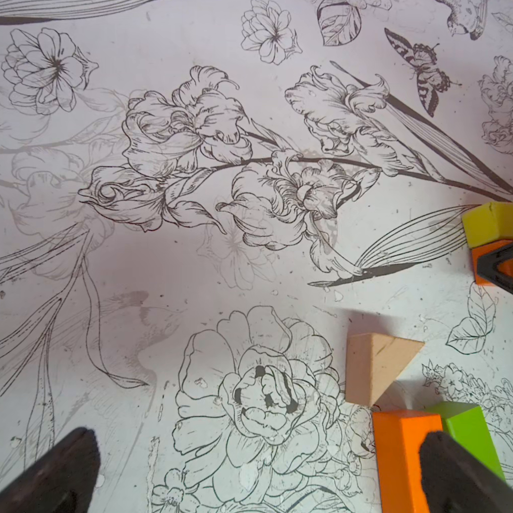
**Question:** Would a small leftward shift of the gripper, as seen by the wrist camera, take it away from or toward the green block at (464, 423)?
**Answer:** Away from

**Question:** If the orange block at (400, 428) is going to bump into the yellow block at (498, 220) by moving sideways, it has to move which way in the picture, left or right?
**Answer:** Right

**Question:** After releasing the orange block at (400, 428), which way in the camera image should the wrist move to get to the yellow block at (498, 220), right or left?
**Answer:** Right

